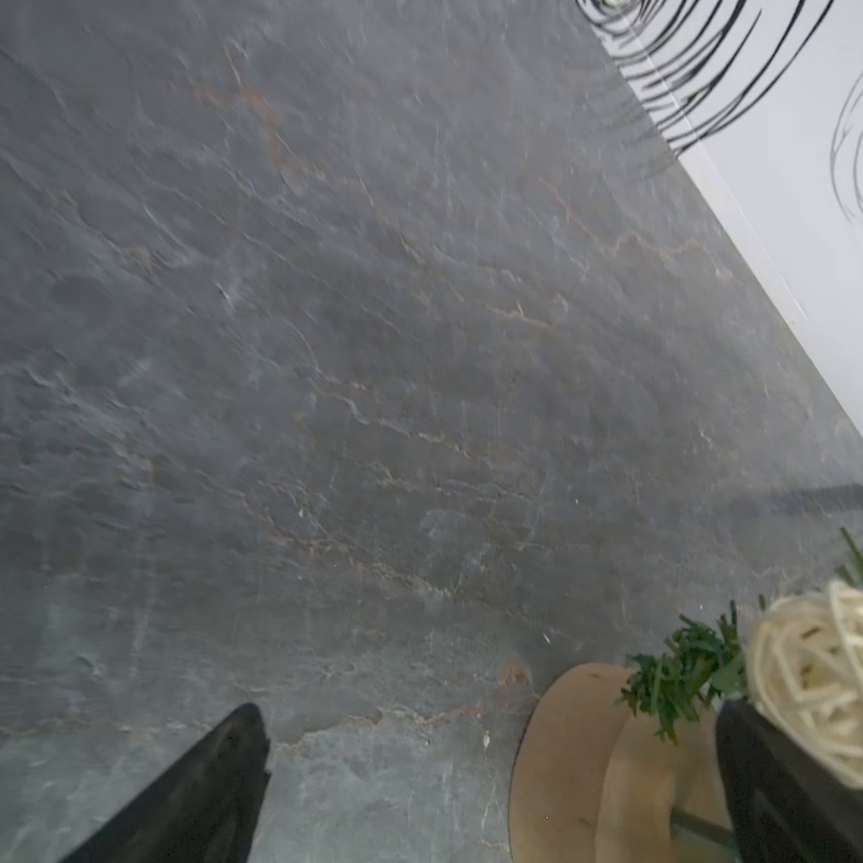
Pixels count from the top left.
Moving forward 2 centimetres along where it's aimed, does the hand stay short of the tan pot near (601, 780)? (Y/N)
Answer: Y
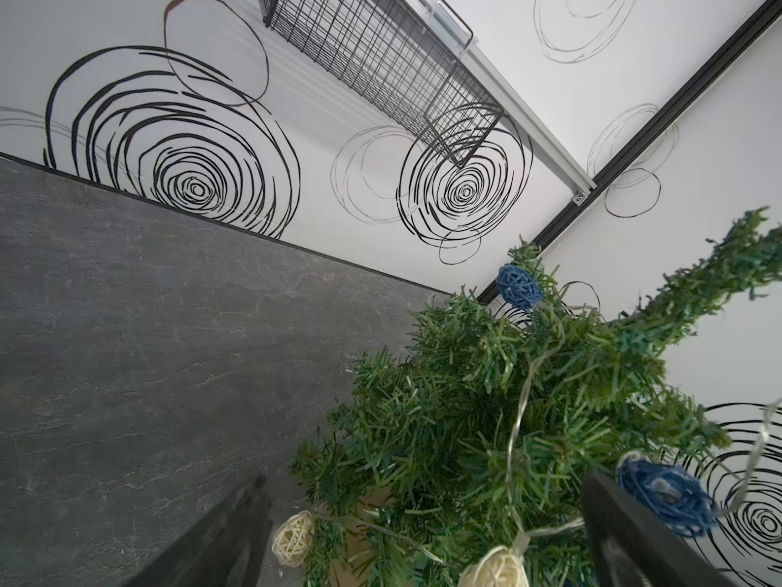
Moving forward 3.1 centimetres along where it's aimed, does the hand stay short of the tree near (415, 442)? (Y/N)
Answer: Y
